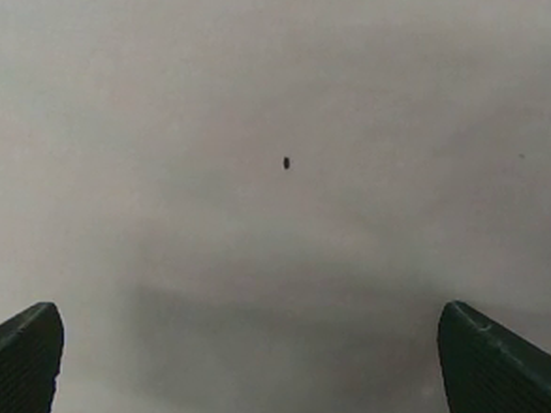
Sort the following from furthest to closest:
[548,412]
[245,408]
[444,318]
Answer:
[245,408] > [444,318] > [548,412]

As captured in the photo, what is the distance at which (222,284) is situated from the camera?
17.1cm

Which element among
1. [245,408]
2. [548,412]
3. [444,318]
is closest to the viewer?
[548,412]

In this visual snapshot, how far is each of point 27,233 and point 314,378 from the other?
0.273ft

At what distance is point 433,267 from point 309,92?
46mm

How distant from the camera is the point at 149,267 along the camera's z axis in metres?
0.18

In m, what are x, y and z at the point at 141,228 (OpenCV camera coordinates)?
(-0.032, 0.005, 0.177)

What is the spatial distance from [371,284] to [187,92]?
6.0 centimetres

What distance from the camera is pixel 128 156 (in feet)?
0.58

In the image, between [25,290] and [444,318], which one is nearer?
[444,318]

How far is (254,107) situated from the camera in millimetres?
165

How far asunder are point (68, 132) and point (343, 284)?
0.256ft

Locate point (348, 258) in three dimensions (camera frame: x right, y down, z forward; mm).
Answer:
(16, 11, 160)

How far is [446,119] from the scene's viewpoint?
0.15 meters

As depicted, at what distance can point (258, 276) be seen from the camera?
0.17 meters

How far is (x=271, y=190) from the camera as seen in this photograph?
165 mm

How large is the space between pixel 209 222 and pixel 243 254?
11 mm

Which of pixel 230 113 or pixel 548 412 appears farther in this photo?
pixel 230 113

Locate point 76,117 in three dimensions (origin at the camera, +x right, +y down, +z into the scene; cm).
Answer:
(-4.9, -2.2, 18.2)

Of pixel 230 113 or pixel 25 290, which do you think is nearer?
pixel 230 113

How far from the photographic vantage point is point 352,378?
6.36 inches

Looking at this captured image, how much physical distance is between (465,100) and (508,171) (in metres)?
0.02

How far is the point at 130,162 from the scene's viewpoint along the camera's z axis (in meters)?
0.18
